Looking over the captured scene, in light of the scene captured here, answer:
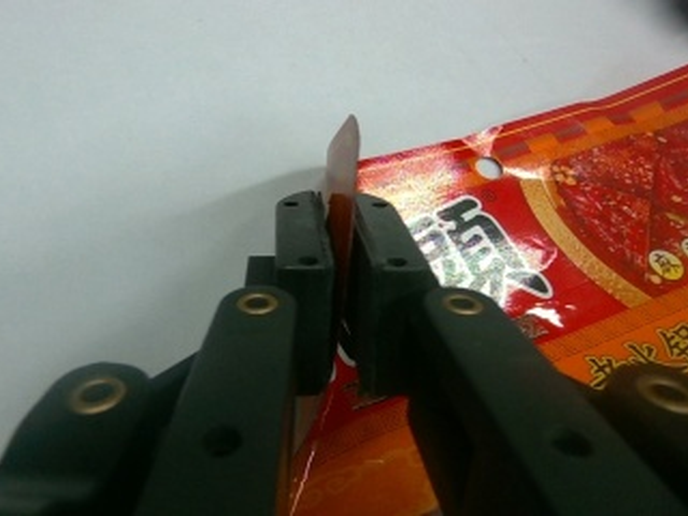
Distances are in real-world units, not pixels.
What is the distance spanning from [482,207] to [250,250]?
0.060m

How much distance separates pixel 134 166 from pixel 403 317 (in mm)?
76

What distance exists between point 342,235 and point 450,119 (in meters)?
0.074

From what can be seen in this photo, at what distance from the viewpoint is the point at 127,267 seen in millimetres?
98

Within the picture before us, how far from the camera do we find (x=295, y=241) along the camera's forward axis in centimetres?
8.4

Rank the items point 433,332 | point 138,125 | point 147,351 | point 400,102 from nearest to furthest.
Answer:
point 433,332, point 147,351, point 138,125, point 400,102

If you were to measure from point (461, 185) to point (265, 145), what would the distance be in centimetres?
5.3

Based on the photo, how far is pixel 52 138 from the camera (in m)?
0.108

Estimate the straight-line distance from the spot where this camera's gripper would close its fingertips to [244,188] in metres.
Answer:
0.025

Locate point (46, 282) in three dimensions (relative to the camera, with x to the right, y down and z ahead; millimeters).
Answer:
(-62, 5, 92)

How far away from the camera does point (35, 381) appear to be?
0.274 ft

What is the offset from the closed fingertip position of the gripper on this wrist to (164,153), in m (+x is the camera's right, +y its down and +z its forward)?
(-0.040, -0.022, 0.006)

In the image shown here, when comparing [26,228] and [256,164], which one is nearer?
[26,228]

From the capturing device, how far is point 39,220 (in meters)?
0.098

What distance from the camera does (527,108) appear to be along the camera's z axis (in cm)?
15.5

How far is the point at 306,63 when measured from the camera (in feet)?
0.461

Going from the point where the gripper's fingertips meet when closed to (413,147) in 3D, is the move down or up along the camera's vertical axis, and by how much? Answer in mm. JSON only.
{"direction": "up", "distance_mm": 27}

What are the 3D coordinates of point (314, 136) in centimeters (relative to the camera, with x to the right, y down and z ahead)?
(-0.8, -3.3, 12.8)

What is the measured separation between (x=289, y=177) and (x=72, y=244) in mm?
54

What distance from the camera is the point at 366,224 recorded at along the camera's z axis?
0.090 m

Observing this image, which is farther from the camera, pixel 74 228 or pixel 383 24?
pixel 383 24

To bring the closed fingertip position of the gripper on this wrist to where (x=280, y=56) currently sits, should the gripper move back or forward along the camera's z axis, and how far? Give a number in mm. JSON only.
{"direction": "forward", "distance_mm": 32}

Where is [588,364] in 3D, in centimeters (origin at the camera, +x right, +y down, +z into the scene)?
(5.1, 2.3, 10.3)

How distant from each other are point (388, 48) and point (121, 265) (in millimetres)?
108

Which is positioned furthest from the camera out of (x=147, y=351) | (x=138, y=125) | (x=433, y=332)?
(x=138, y=125)

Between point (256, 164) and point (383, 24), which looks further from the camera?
point (383, 24)

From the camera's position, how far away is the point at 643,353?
0.108 m
